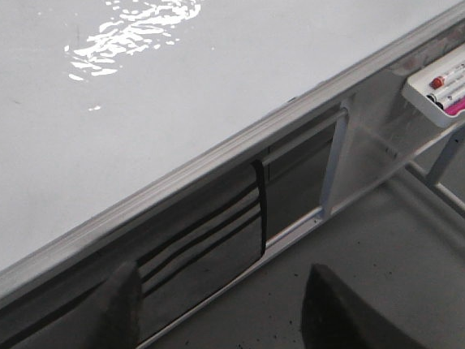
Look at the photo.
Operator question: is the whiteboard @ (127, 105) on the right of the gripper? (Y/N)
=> N
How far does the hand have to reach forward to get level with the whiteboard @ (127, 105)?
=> I'd say 219 mm.
